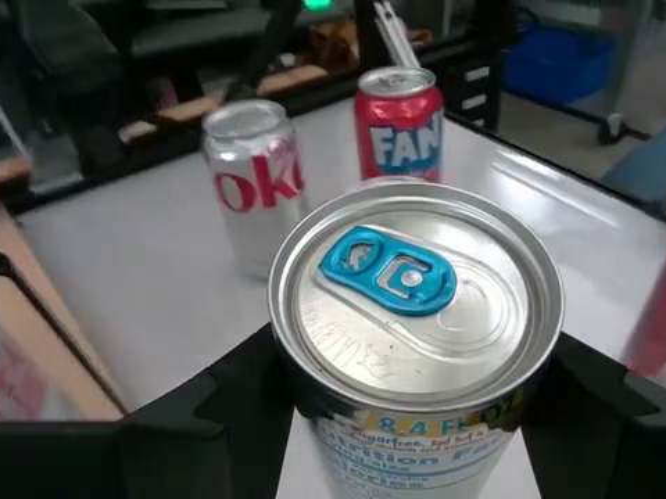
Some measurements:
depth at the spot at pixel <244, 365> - 77 millimeters
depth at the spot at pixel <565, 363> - 74 millimeters
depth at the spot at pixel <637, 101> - 2267 millimeters
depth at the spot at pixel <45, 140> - 587 millimeters
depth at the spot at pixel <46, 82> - 442 millimeters
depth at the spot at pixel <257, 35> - 770 millimeters
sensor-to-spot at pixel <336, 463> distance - 89 millimeters
